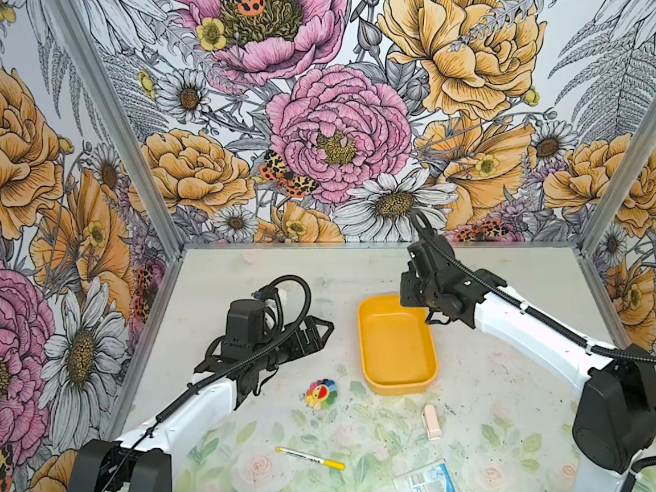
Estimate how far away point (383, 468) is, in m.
0.850
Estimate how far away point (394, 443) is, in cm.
88.0
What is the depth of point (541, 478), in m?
0.837
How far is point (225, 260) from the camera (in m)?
1.210
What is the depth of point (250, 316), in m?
0.679
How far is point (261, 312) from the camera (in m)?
0.700
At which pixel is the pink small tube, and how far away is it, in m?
(431, 421), 0.881 m
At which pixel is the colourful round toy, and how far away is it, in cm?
(321, 394), 93.1 cm
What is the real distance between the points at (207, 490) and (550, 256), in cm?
103.8
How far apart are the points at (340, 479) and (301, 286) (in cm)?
39.4
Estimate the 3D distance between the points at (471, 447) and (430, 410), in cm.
10.9
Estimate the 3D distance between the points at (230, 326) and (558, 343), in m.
0.472
